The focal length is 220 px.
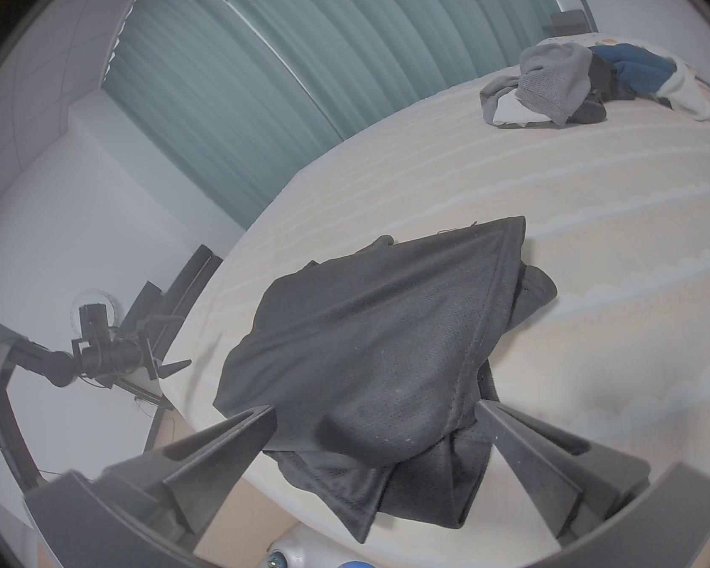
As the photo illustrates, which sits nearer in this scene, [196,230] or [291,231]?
[291,231]

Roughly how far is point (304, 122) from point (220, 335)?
1.633 metres

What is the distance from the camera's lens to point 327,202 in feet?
1.637

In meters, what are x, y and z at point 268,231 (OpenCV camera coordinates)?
(-0.282, -0.172, 0.693)

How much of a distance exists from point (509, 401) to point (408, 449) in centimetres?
6.3

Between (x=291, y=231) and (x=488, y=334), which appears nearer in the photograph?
(x=488, y=334)

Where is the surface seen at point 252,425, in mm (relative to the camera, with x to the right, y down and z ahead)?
(-42, 55, 73)

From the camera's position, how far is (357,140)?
93.6 cm

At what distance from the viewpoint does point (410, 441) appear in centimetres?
9.4

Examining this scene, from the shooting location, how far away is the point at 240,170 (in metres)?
1.834

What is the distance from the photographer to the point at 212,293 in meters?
0.687

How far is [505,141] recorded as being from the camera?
251 millimetres

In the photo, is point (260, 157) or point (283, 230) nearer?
point (283, 230)

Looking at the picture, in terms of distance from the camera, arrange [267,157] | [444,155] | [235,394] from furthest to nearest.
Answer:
[267,157] → [444,155] → [235,394]

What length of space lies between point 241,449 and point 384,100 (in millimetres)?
1703

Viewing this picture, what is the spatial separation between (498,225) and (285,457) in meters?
0.228

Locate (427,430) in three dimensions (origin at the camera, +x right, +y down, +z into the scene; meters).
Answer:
(0.036, 0.074, 0.094)

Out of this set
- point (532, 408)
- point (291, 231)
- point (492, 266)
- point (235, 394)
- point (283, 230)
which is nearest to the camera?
point (532, 408)

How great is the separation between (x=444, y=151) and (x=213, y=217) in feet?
8.455

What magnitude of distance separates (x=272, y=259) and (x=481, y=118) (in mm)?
540

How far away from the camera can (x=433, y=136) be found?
1.352 feet

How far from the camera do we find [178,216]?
1.863 m

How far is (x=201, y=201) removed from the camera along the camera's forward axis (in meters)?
2.070
